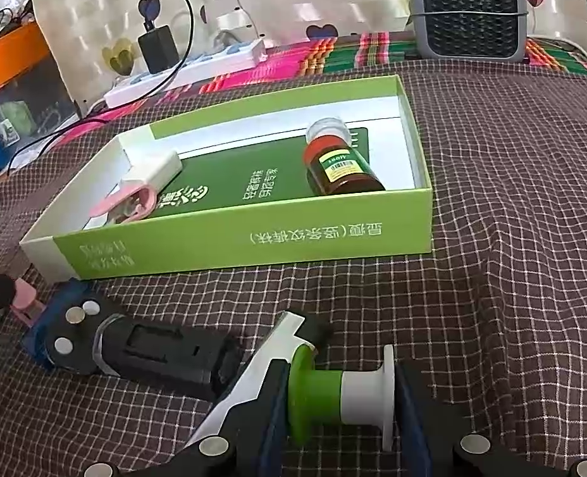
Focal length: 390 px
From the camera's point of view, which is nearer: the green-and-white spool near (341,396) or the spot at (26,426)? Answer in JSON.
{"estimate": "green-and-white spool near (341,396)"}
From the camera's point of view, which is nearer: the spot at (241,460) or the spot at (57,281)? Answer in JSON.
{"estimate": "spot at (241,460)"}
From the camera's point of view, which is nearer: the spot at (59,260) or the spot at (360,207)? Answer in JSON.
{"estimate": "spot at (360,207)"}
From the camera's point of view, which is nearer: the spot at (477,55) or the spot at (277,336)? Answer in JSON.
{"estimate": "spot at (277,336)"}
Measure the spot at (477,55) to the green-and-white spool near (341,396), straight line. In centimeters, please. Answer in JSON.
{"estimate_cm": 36.2}
